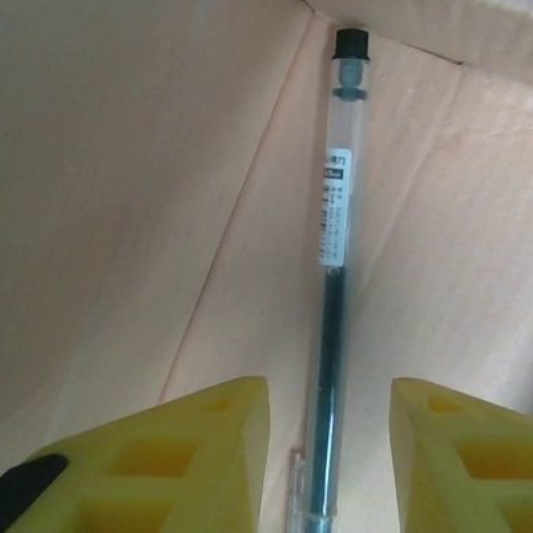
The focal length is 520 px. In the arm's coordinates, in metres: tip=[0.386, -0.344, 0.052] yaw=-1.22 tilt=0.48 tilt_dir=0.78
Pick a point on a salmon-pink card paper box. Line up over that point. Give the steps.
Salmon-pink card paper box: at (520, 239)
Where the gripper would land: (360, 345)
Gap right in the picture ≈ 0.037 m
Gap up in the picture ≈ 0.027 m
Picture right, in the arm's axes = (cos(yaw), sin(yaw)) = (cos(-1.22), sin(-1.22)) = (0.344, -0.939)
Picture up, in the arm's axes = (-sin(yaw), cos(yaw)) = (0.939, 0.344)
Move = gap right × picture right + gap up × picture up = 0.037 × (0.344, -0.939) + 0.027 × (0.939, 0.344) = (0.038, -0.025) m
Goal = tip + move = (0.386, -0.344) + (0.038, -0.025) = (0.424, -0.369) m
Distance to move = √(0.038² + (-0.025)²) = 0.045 m
Lined up already (within 0.02 m)? 0.045 ≥ 0.02, so no
